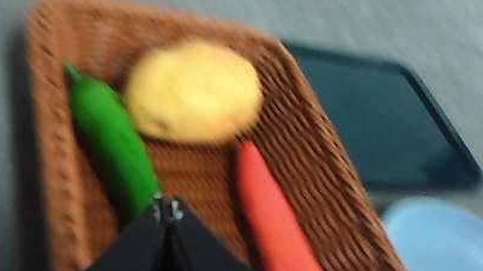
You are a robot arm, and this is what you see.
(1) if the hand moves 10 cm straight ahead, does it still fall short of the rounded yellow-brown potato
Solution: yes
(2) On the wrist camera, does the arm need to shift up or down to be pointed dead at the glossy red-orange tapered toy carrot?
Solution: down
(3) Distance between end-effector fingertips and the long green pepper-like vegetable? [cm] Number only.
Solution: 17.1
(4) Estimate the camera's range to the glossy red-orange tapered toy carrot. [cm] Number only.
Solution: 31.0
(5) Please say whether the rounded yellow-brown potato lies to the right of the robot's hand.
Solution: yes
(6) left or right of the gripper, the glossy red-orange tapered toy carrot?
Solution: right
